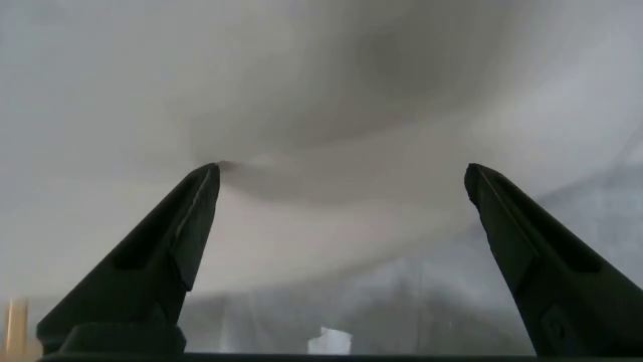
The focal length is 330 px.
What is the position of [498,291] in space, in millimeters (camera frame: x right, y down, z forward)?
(288, 178, 527)

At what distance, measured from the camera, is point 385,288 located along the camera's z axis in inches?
25.28

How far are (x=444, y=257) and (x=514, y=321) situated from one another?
138 millimetres

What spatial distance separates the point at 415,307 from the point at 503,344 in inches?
5.78

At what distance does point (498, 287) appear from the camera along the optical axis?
0.528 metres

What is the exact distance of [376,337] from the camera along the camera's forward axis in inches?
25.05

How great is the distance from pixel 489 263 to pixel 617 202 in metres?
0.192

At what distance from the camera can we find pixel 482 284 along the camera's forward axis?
0.542 m

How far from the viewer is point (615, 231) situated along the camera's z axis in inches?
17.85

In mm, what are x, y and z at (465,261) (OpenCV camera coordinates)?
(250, 140, 564)

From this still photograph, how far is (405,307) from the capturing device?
2.010ft

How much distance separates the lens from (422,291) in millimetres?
599

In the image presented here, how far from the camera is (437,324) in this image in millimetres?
573

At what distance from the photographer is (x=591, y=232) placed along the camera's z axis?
18.48 inches

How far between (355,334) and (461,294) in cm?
23.2

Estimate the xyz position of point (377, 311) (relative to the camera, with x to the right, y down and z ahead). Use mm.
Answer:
(112, 257, 646)
